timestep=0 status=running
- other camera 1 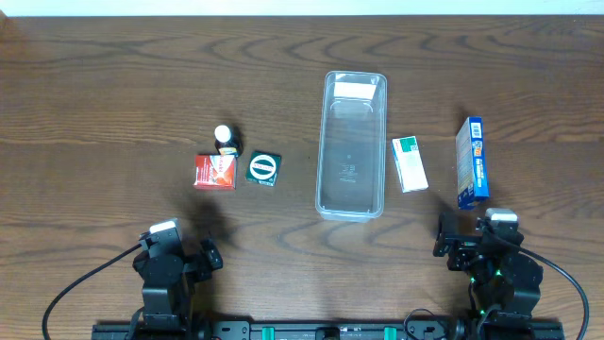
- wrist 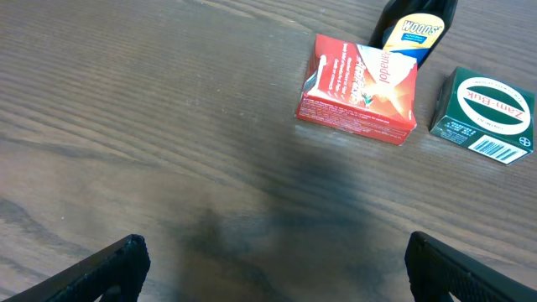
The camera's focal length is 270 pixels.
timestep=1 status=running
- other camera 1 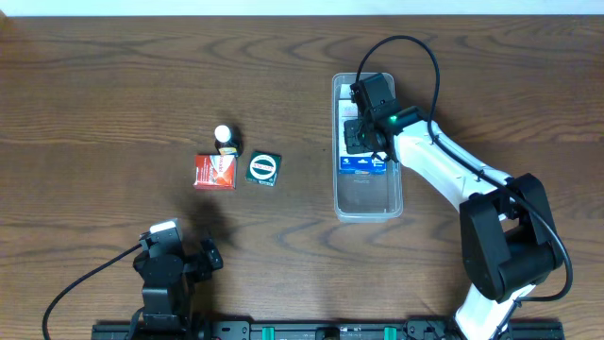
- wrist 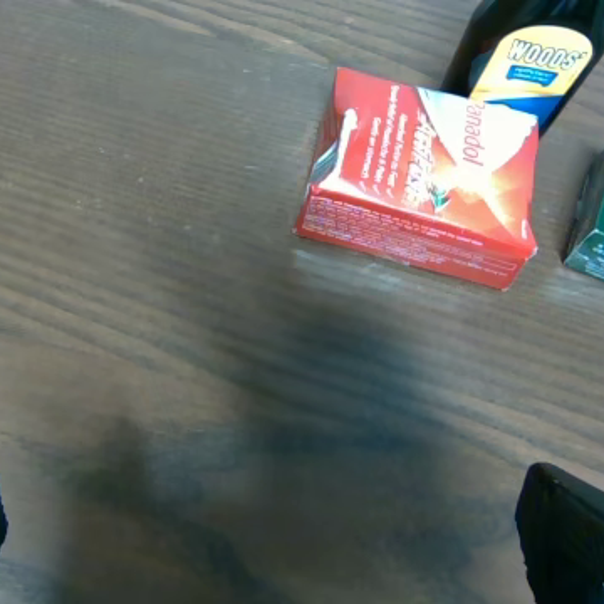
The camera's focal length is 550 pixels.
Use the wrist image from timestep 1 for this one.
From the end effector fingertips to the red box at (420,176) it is 14.8 centimetres.
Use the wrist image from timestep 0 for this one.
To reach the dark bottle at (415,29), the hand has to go right.
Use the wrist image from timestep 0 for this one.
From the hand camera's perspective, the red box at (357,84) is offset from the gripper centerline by 2.8 centimetres up.
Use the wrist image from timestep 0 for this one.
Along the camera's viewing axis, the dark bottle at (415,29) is 20.7 centimetres out.
